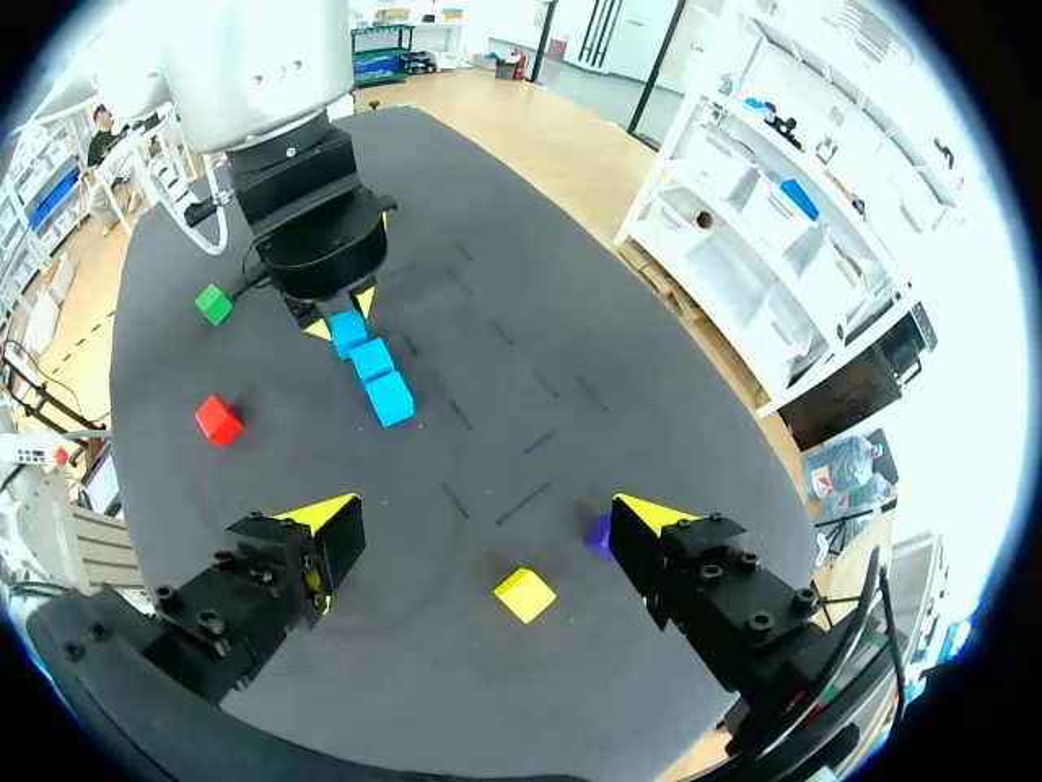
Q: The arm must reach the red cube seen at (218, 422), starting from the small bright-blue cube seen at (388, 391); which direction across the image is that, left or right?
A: Left
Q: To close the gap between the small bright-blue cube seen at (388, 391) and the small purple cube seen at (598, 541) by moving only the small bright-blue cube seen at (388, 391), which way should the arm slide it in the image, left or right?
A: Right
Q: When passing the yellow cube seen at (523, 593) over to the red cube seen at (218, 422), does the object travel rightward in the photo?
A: No
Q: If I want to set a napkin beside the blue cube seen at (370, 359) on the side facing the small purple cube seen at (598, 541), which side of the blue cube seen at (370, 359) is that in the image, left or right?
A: Right
